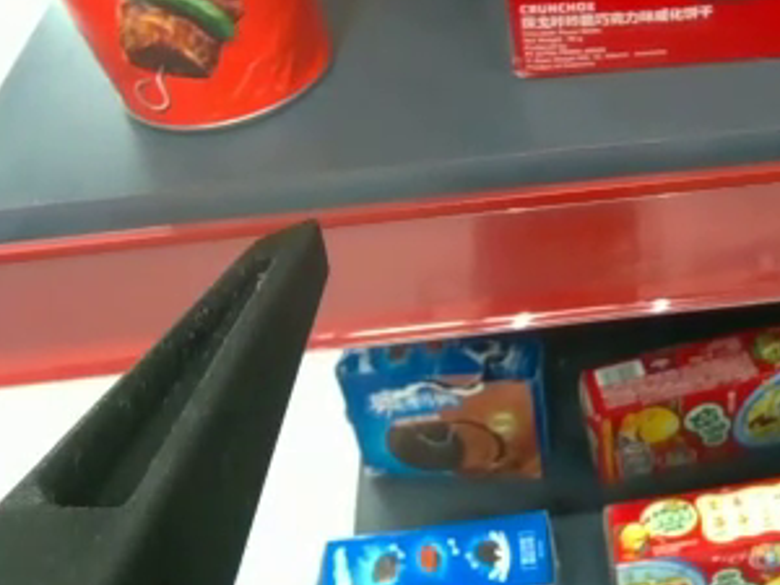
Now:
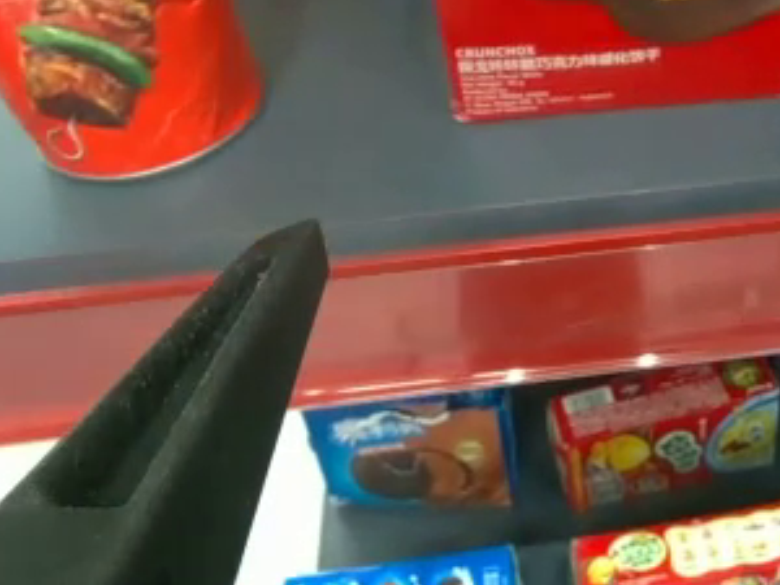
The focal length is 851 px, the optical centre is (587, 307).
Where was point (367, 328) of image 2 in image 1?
[436, 267]
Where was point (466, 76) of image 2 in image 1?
[528, 32]
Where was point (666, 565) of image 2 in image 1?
[697, 531]
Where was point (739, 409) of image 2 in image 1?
[767, 383]
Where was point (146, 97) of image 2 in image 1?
[230, 49]
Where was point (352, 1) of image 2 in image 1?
out of view
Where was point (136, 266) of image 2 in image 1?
[220, 207]
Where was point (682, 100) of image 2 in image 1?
[732, 56]
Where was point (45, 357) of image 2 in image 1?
[134, 292]
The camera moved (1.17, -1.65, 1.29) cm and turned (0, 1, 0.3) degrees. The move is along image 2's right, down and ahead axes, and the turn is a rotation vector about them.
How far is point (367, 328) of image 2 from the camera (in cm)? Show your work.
Same point in image 1: (436, 267)
Lens distortion: small
With the camera's turn undone = (436, 267) rotated by (0, -1, -0.3) degrees = (420, 268)
Parallax in y = 268 - 328 = -60 px
Pixels from centre = 268 - 307 = -39 px
Depth = (focal length · move down - pixels from centre · move ahead) / parallax = (851 · (-1.65) - (-39) · 1.29) / (-60) = (-1404.15 - (-50.31)) / (-60) = -1353.84 / (-60) = 22.6 cm
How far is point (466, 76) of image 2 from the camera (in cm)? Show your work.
Same point in image 1: (528, 32)
Lens distortion: small
With the camera's turn undone = (528, 32) rotated by (0, -1, -0.3) degrees = (512, 32)
Parallax in x = 512 - 466 = 46 px
Pixels from centre = 512 - 587 = -75 px
Depth = (focal length · move right - pixels from centre · move ahead) / parallax = (851 · 1.17 - (-75) · 1.29) / 46 = (995.67 - (-96.75)) / 46 = 1092.42 / 46 = 23.7 cm
